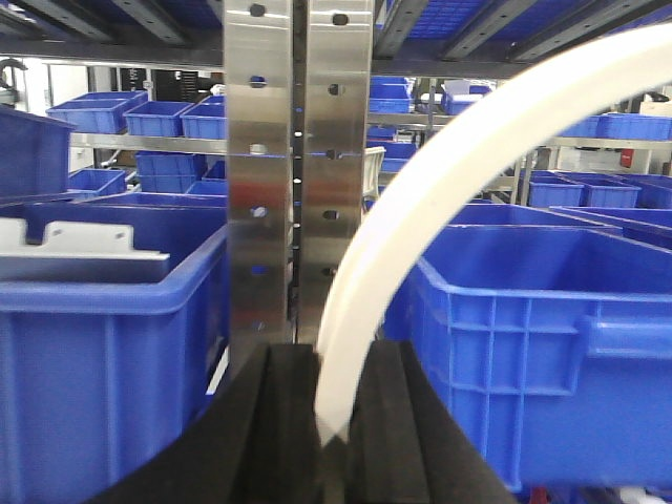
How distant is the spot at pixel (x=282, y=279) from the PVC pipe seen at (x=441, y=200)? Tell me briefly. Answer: It comes to 316 mm.
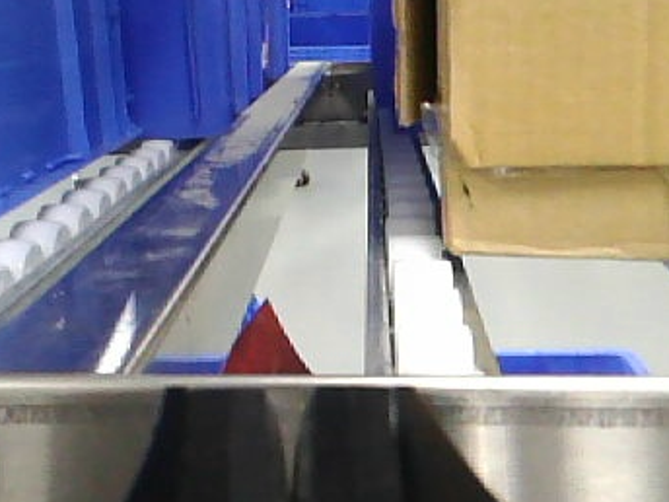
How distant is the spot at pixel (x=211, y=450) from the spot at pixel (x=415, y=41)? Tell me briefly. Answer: It comes to 310 mm.
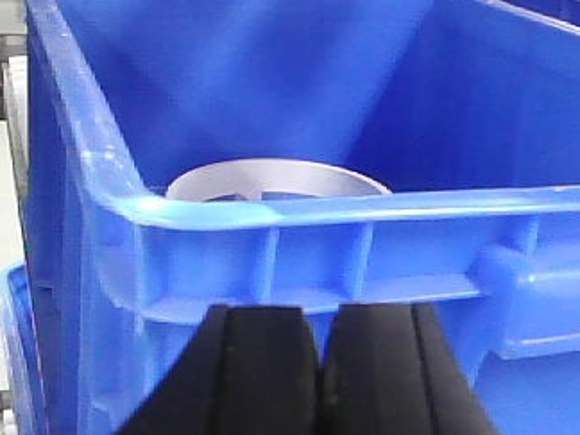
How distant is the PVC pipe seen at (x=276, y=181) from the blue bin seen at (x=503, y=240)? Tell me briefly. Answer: It comes to 401 mm.
